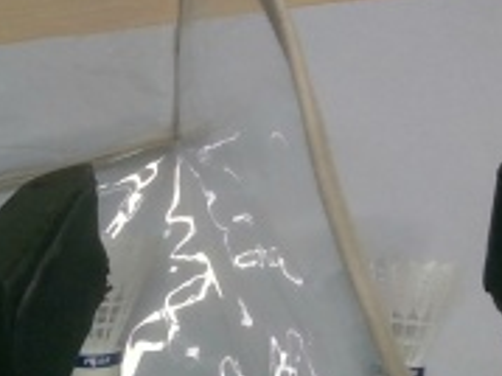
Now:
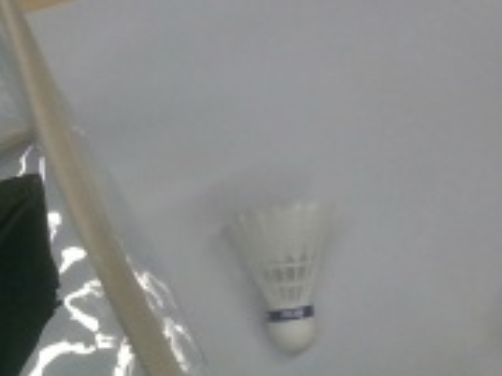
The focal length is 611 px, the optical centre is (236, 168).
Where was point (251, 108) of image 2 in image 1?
[380, 153]
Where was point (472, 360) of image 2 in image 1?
out of view
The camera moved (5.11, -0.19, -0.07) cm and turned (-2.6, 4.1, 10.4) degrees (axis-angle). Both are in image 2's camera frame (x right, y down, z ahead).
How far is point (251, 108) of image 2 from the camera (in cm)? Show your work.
Same point in image 1: (380, 153)
Lens distortion: small
Without the rotation = (380, 153) rotated by (2.6, -4.1, -10.4) degrees = (328, 104)
Disparity in x = 328 - 251 = 77 px
Pixels from centre = 328 - 236 = 92 px
Depth = (focal length · move right - pixels from centre · move ahead) / disparity = (611 · 5.11 - 92 · (-0.07)) / 77 = (3122.21 - (-6.44)) / 77 = 3128.65 / 77 = 40.6 cm
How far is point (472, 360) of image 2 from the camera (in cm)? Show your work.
Same point in image 1: out of view, so can't triangulate
Depth ≈ 36.1 cm
